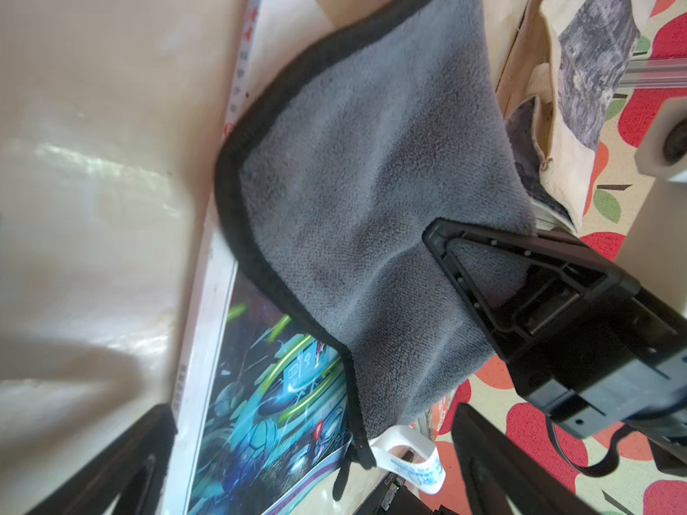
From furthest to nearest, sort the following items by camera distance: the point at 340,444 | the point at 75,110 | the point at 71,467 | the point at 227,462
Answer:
the point at 340,444 > the point at 227,462 > the point at 71,467 > the point at 75,110

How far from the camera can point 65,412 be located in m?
0.08

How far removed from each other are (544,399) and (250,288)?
142 millimetres

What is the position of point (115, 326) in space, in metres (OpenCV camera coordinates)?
(-0.070, 0.020, 0.081)

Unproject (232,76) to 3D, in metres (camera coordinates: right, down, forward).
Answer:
(-0.035, -0.053, 0.086)

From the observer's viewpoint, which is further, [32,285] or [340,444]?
[340,444]

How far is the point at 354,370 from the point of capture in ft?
0.62

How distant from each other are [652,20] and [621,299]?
2.137ft

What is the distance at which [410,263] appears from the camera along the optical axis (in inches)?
6.56

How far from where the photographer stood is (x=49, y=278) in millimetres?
65

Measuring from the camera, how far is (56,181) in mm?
61

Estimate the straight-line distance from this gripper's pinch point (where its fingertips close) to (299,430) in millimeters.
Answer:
109

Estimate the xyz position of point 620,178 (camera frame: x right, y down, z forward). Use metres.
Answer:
(0.525, -0.142, 0.610)

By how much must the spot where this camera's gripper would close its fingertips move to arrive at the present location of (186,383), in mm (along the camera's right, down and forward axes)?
(-51, -3, 12)

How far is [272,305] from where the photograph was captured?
13.3cm

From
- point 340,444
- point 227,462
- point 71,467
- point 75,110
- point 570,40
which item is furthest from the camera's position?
point 570,40

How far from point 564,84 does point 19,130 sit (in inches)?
18.27

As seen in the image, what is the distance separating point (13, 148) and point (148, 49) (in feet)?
0.12

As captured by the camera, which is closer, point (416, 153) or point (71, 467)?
point (71, 467)

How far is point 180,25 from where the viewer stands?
0.236ft

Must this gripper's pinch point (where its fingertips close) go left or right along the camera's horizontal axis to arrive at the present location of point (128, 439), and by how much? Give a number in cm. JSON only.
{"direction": "left", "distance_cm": 4.5}

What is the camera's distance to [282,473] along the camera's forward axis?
18.4 cm

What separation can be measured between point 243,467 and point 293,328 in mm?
74

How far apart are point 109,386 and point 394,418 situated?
6.23 inches

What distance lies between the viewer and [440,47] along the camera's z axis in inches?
4.54

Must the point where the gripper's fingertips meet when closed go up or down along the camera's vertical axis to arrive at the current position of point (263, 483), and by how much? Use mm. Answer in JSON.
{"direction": "down", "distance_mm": 77}
